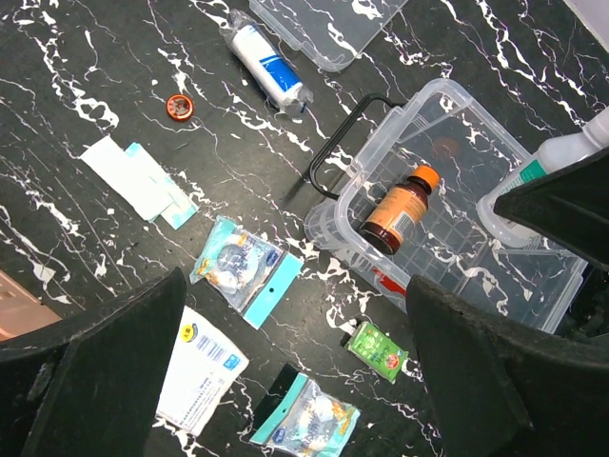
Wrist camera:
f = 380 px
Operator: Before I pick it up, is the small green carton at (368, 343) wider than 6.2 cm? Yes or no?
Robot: no
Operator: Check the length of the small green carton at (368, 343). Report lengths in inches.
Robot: 2.4 in
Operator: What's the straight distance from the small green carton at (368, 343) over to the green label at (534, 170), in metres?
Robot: 0.230 m
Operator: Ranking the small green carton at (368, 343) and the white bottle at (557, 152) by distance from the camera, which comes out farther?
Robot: the small green carton
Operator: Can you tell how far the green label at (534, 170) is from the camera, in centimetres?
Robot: 22.9 cm
